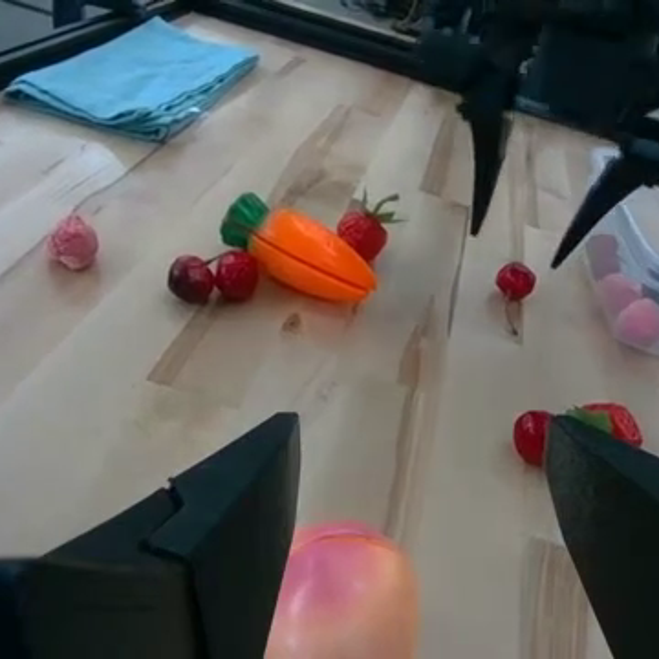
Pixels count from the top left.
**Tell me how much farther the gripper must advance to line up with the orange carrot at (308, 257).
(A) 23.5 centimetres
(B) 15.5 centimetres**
A

